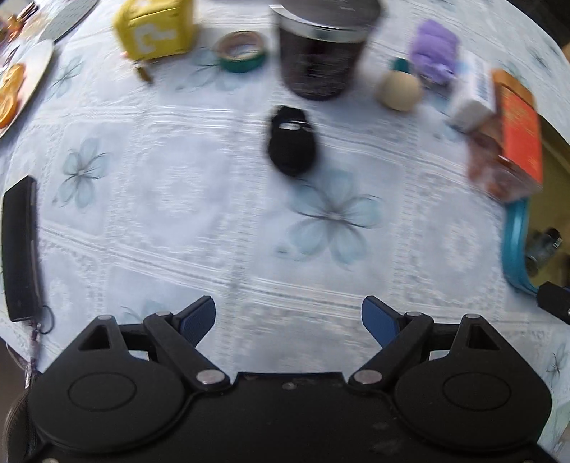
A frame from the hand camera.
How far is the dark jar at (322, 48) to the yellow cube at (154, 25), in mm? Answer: around 164mm
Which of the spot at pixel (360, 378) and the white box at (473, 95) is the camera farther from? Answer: the white box at (473, 95)
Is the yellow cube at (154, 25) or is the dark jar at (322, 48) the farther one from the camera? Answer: the yellow cube
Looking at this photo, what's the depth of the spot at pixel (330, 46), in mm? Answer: around 145mm
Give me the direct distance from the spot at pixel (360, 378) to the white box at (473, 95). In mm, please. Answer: around 243mm
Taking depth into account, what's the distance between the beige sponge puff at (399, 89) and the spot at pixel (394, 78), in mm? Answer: around 10mm
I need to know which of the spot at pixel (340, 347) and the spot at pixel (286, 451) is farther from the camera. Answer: the spot at pixel (340, 347)
